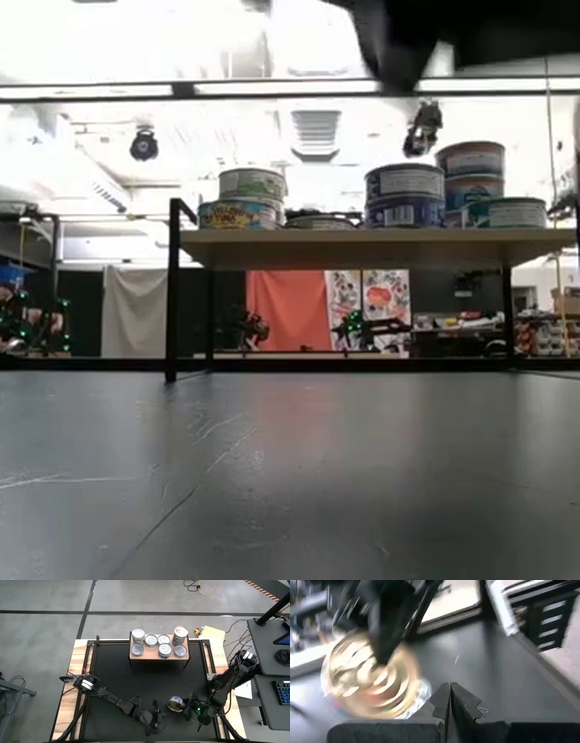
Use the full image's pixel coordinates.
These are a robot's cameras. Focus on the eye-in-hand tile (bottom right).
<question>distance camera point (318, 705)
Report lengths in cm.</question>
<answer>The camera is 32.7 cm from point (318, 705).</answer>
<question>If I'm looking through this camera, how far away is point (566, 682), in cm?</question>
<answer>Its depth is about 20.4 cm.</answer>
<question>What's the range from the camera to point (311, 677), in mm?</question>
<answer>Maybe 432 mm.</answer>
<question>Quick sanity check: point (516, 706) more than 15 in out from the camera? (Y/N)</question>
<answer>N.</answer>
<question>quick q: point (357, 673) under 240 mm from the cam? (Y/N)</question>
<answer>Y.</answer>
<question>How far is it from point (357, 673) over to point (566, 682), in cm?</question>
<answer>About 27.0 cm apart.</answer>
